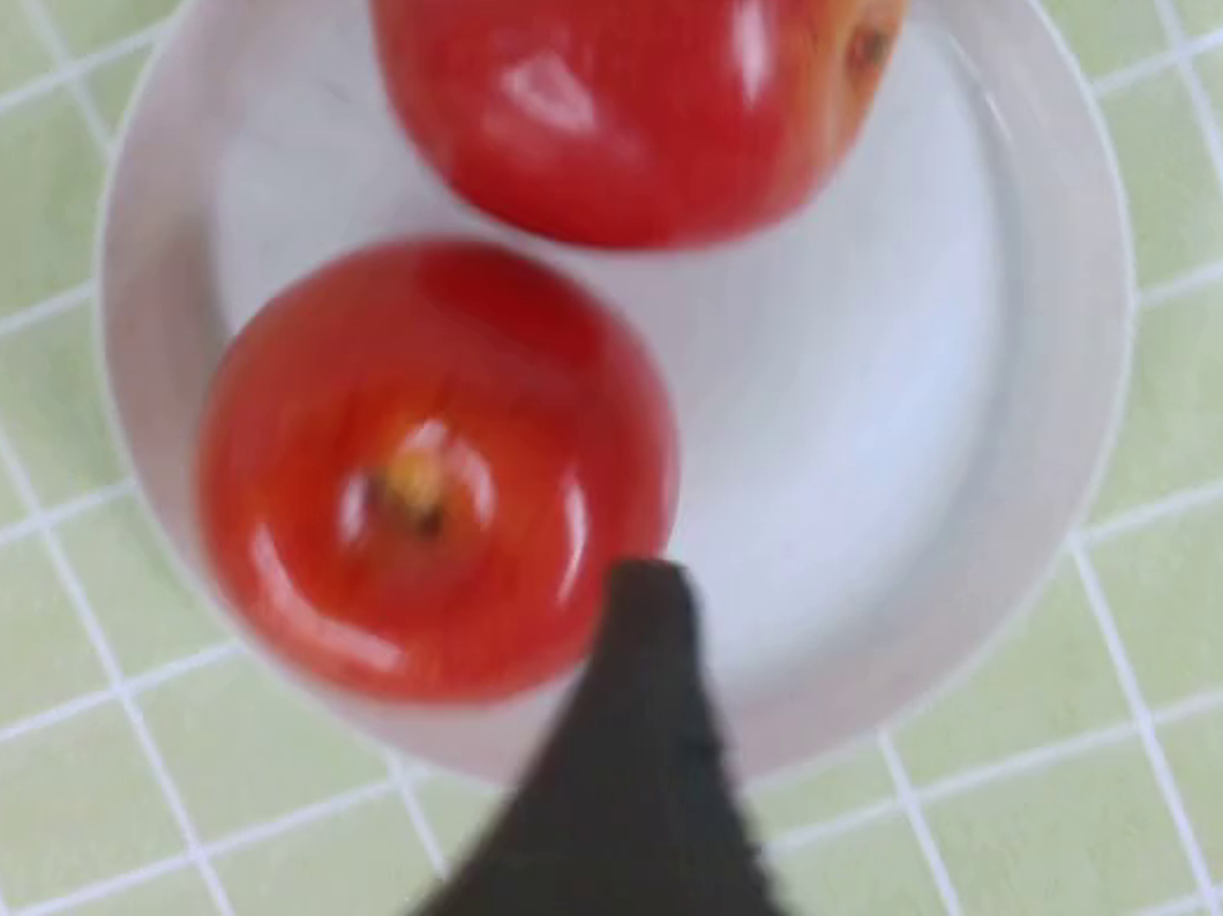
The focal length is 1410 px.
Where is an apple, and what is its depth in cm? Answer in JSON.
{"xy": [439, 448], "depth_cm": 20.9}
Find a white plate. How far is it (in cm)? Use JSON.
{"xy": [896, 371], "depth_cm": 26.9}
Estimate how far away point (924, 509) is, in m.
0.272
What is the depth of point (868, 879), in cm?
28.6
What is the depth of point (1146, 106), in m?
0.257
